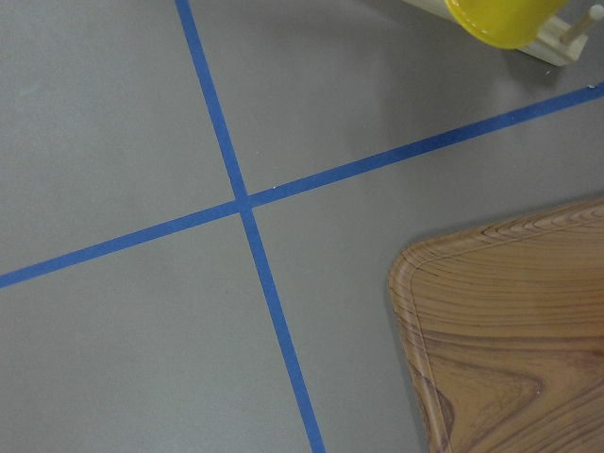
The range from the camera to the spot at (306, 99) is 33.0 cm.
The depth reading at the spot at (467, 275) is 30.7 cm.
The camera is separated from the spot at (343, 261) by 32.9 cm.
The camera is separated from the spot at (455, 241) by 30.9 cm.
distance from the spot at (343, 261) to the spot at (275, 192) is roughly 7.4 cm
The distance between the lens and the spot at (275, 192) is 33.4 cm.
